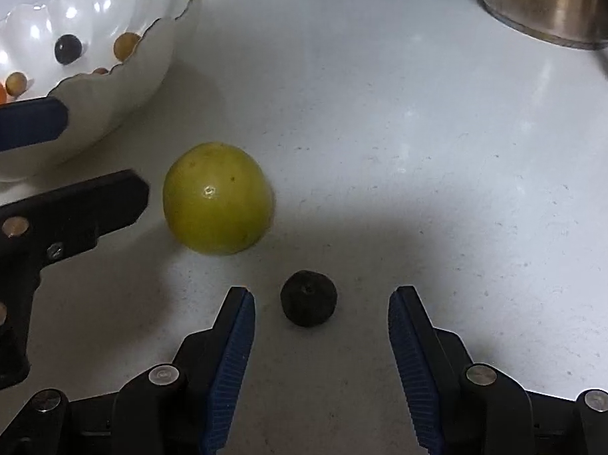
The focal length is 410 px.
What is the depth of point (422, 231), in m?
0.183
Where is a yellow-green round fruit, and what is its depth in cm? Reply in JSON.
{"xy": [217, 197], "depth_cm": 15.8}
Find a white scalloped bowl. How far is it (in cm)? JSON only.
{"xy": [143, 63], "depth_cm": 21.0}
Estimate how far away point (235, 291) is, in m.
0.117
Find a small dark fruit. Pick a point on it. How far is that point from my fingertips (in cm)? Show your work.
Where the fingertips would meet: at (324, 299), depth ≈ 12.9 cm
Small dark fruit: at (309, 299), depth ≈ 15.1 cm
Forward = object depth − fingertip depth = 15.1 − 12.9 = 2.2 cm
Right of the fingertips ≈ -0.5 cm
Down from the fingertips ≈ 0.6 cm
Straight-line distance = √(forward² + right² + down²) = √(2.2² + (-0.5)² + 0.6²) = 2.3 cm
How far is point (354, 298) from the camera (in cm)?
16.2
